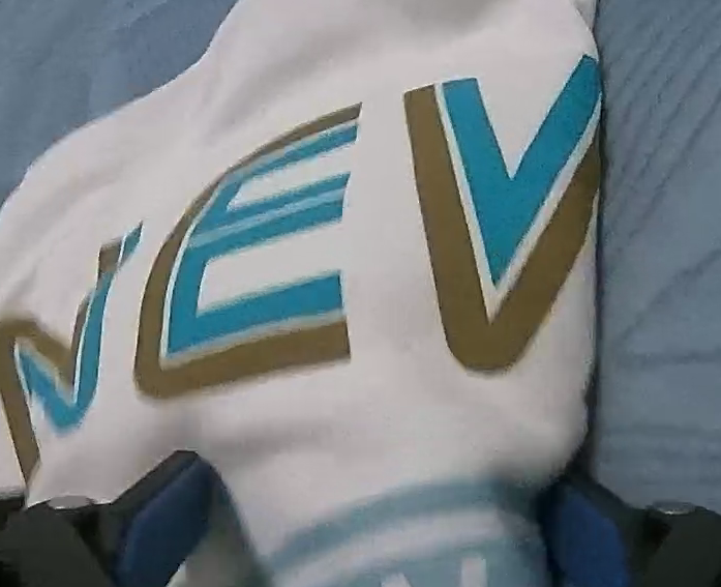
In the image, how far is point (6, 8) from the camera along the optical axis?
2.026ft

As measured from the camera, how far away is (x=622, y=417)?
130 mm

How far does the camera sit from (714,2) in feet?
0.538

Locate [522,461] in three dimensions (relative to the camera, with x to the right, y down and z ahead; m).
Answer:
(0.026, 0.027, 0.123)

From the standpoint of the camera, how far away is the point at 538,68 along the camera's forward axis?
0.161 meters

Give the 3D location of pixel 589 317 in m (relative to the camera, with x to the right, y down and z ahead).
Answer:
(0.042, 0.004, 0.141)

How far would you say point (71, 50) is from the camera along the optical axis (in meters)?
0.424

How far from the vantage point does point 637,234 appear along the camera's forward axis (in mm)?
145

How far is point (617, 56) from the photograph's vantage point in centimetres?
17.1

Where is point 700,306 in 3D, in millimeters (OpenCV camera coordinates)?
(60, 2, 130)

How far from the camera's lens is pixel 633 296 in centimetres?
13.9

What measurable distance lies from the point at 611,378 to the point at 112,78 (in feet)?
0.962

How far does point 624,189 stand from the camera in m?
0.152
